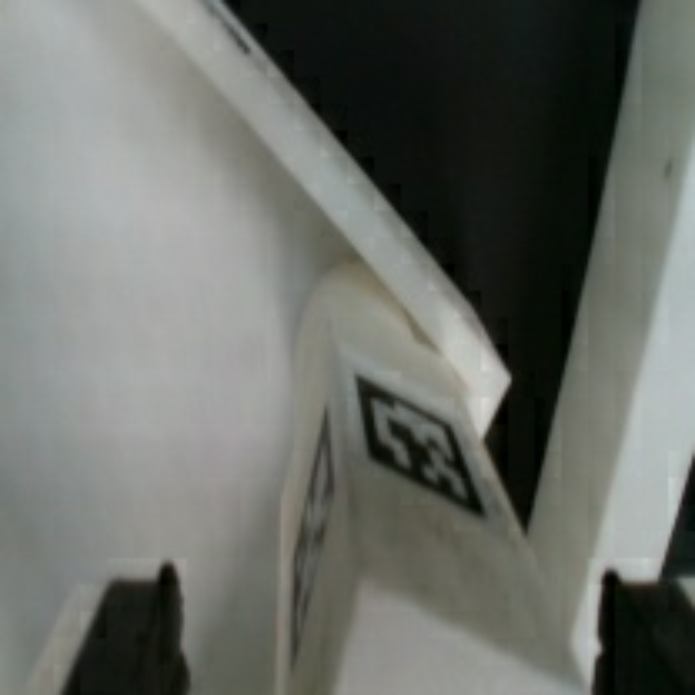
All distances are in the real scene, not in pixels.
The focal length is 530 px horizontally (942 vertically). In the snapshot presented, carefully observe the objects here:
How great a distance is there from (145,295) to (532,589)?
0.108m

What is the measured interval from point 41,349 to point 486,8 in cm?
12.8

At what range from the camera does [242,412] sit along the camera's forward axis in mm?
150

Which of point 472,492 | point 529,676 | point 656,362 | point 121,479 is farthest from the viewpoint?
point 121,479

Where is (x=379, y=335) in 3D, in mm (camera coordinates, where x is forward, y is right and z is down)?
(120, 7, -2)

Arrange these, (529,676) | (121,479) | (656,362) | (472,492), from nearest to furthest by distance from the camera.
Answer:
(529,676) < (472,492) < (656,362) < (121,479)

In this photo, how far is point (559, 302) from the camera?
156 millimetres

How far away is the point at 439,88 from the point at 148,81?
0.075m

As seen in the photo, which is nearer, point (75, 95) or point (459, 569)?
point (459, 569)

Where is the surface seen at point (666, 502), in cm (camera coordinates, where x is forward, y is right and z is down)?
(13.7, 8.3, 2.3)

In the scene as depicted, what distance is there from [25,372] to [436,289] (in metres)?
0.109

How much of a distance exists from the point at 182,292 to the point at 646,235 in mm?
120

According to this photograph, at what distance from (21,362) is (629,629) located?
0.145 meters

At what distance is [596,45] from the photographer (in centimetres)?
14.3

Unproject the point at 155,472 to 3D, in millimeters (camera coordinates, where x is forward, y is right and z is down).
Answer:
(151, -55, 20)

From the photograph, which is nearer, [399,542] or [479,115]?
[399,542]

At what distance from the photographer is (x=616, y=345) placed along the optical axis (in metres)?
0.140

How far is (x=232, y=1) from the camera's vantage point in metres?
0.131

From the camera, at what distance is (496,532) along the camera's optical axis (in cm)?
8.1

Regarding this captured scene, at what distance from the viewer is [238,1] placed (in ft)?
0.431

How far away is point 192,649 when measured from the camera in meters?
0.163

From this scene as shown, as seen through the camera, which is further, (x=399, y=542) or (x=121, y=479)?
(x=121, y=479)

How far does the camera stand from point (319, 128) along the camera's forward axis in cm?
13.6
